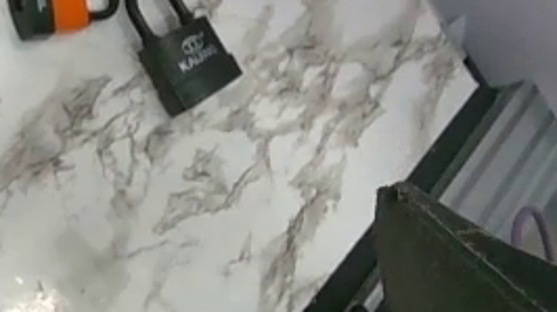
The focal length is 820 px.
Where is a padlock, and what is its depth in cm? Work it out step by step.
Position in the image: (191, 65)
Edge pixels: (140, 60), (204, 17)
Apparent size = sqrt((204 - 140)^2 + (60 - 17)^2) = 77 px
True size: about 5.1 cm
Distance from the camera = focal length * true size / apparent size = 820 * 5.1 / 77 = 54.3 cm
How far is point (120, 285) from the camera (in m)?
0.490
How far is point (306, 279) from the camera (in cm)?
56.6
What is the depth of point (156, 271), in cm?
50.6
